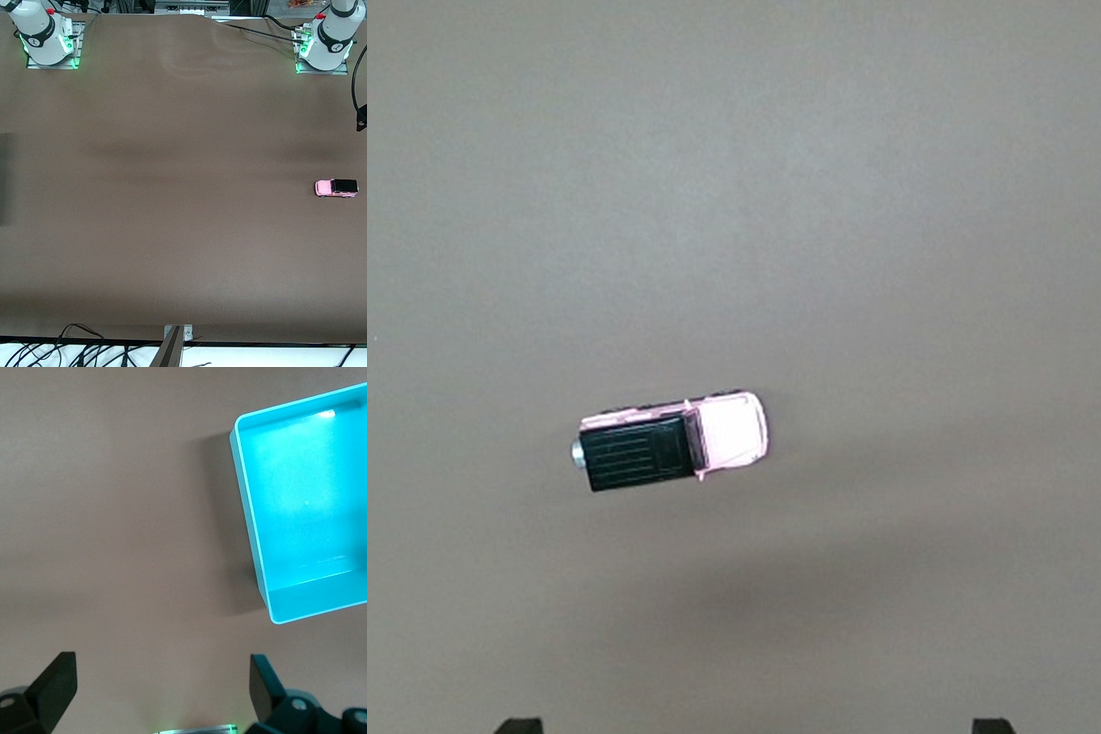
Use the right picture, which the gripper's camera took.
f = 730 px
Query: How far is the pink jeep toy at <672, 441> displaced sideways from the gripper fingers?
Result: I'd say 7.9 cm left.
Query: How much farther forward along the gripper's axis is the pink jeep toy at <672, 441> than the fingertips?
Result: 31.9 cm from the fingertips.
